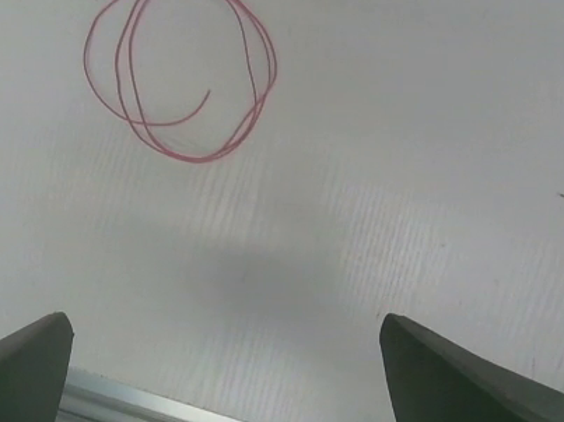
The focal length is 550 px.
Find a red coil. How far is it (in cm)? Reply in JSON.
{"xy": [142, 126], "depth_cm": 33.0}
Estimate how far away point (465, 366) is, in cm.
10.4
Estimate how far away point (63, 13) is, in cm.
33.0
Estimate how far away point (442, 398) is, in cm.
10.8
